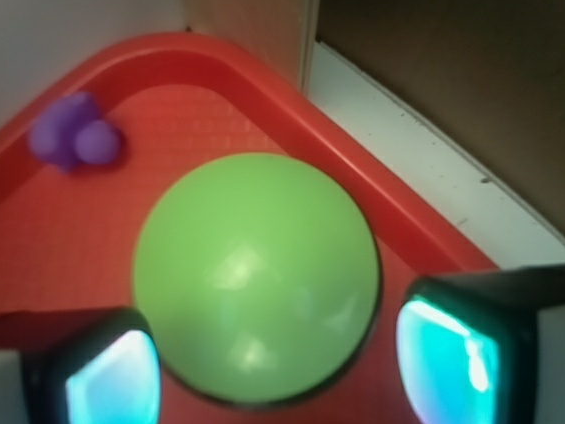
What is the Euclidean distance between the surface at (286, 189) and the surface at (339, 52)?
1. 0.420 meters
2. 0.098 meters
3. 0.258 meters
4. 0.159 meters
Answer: 2
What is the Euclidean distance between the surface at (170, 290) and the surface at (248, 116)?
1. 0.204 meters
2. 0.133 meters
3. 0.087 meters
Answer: 3
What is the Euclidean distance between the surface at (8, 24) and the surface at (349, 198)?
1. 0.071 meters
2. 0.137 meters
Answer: 2
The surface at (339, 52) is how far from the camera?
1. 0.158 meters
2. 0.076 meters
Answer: 1
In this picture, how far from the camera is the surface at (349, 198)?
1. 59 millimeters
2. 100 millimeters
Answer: 2
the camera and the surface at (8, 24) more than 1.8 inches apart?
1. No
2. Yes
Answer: 2
